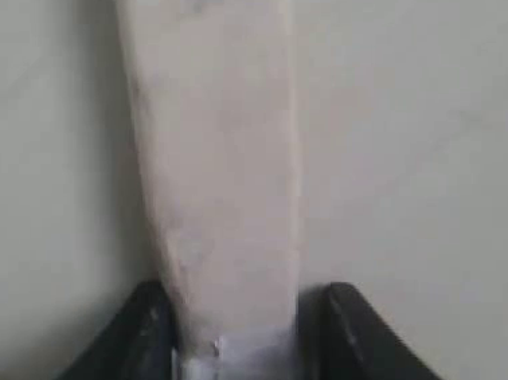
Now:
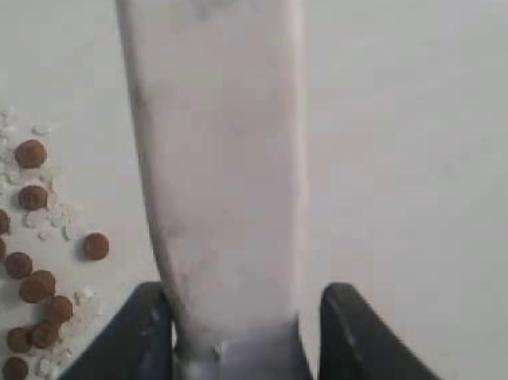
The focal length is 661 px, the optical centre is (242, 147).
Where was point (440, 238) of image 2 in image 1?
[488, 228]
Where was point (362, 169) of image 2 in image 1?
[338, 170]
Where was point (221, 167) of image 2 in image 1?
moved
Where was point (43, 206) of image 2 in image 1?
out of view
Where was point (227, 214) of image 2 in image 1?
moved
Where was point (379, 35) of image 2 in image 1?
out of view
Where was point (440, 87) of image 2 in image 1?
out of view
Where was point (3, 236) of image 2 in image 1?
out of view
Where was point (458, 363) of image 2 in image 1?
out of view
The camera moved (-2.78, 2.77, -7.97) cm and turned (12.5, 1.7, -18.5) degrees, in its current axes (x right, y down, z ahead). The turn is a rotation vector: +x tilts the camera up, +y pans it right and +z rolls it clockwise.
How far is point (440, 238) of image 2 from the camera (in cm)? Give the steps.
In image 1: (488, 228)
Lens distortion: small
Corrected for the turn = (488, 228) rotated by (-12.5, -1.7, 18.5) degrees = (417, 454)
Disparity in y = 454 - 238 = 216 px
Pixels from centre = 454 - 147 = 307 px
Depth = (focal length * move down - pixels from centre * move ahead) / disparity = (661 * 2.77 - 307 * (-7.97)) / 216 = (1830.97 - (-2446.79)) / 216 = 4277.76 / 216 = 19.8 cm
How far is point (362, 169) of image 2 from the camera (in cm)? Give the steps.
In image 1: (338, 170)
Lens distortion: small
Corrected for the turn = (338, 170) rotated by (-12.5, -1.7, 18.5) degrees = (285, 343)
Disparity in y = 343 - 169 = 174 px
Pixels from centre = 343 - 147 = 196 px
Depth = (focal length * move down - pixels from centre * move ahead) / disparity = (661 * 2.77 - 196 * (-7.97)) / 174 = (1830.97 - (-1562.12)) / 174 = 3393.09 / 174 = 19.5 cm
